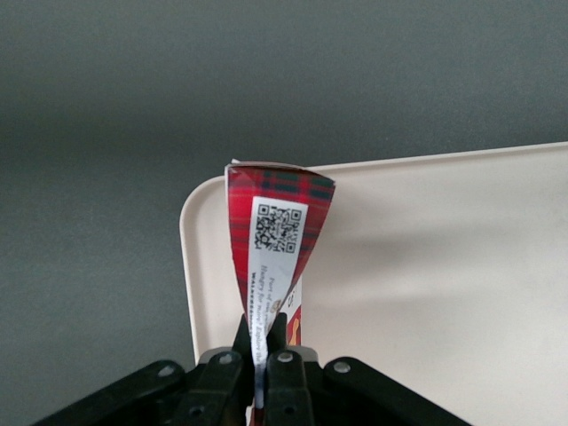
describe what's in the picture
A black gripper holds a red tartan package with a QR code on its label, with a pale shallow tray behind it on a dark grey-green surface.

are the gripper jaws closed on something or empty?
The jaws are closed on something.

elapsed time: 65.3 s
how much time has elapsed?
65.3 s have elapsed.

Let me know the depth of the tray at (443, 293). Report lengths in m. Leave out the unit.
0.265

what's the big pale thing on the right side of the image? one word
Tray

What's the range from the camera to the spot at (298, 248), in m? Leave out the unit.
0.118

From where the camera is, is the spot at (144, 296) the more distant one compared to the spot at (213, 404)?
Yes.

